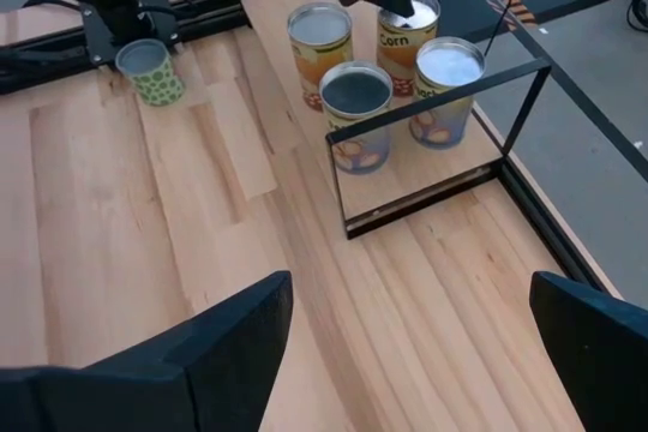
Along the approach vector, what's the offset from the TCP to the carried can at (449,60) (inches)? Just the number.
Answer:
12.5
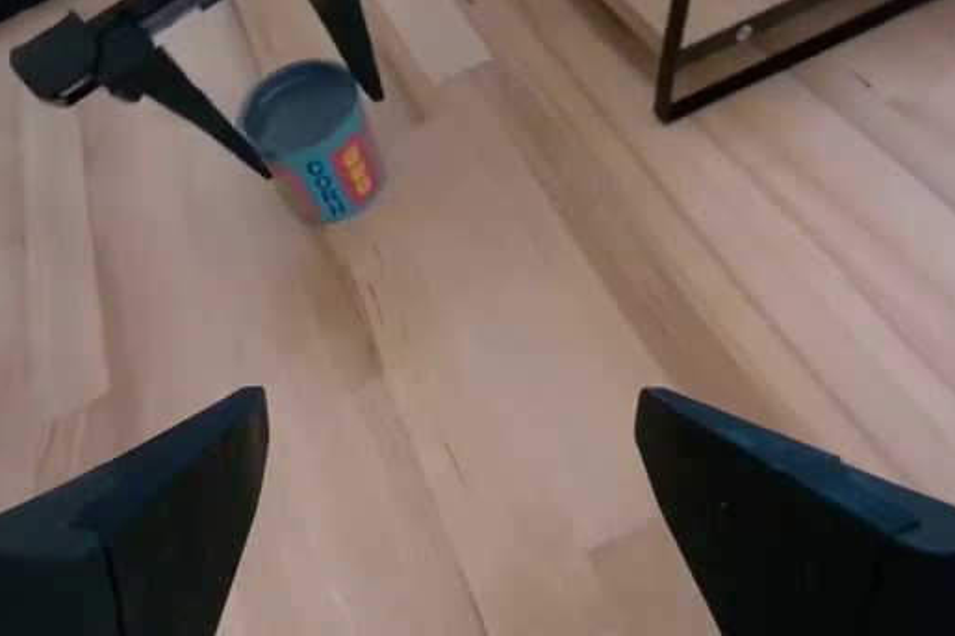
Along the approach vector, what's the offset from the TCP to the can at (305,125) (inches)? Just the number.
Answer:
8.4
